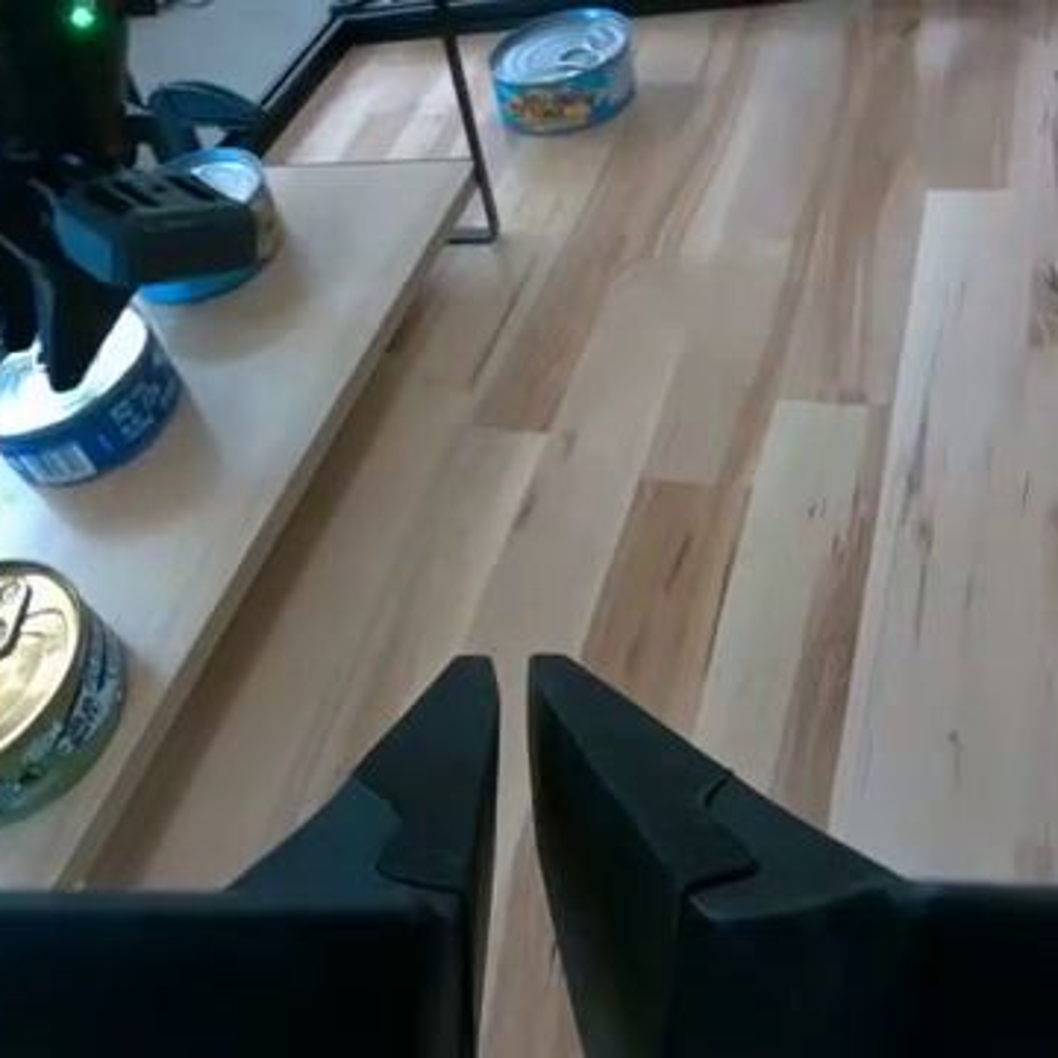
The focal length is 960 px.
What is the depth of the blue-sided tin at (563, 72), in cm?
54.3
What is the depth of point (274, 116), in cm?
65.8
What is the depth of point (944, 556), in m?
0.321
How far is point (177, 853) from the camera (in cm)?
33.1
